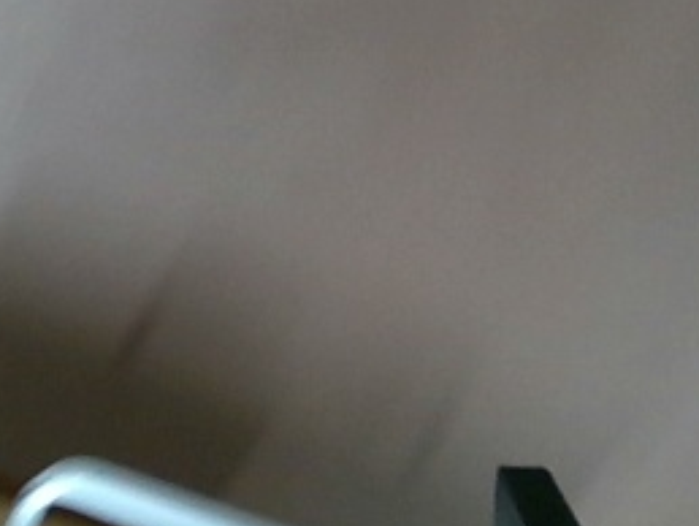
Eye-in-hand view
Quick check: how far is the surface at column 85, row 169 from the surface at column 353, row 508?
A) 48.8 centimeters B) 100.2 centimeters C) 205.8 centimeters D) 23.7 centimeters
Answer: D)
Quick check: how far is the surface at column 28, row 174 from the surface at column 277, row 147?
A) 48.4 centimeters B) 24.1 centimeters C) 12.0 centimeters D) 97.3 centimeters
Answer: C)
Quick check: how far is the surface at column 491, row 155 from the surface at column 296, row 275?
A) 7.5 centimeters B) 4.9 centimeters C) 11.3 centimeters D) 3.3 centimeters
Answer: C)
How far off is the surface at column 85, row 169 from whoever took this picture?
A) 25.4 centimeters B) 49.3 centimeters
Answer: B)
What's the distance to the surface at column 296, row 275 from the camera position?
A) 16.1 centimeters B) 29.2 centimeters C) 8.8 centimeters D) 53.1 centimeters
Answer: D)
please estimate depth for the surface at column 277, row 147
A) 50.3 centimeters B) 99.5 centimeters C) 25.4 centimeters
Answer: A)
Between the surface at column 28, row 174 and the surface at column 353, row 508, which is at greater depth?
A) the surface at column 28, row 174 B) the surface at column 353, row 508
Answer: B)
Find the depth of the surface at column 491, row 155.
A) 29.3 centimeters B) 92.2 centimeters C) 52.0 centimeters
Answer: C)
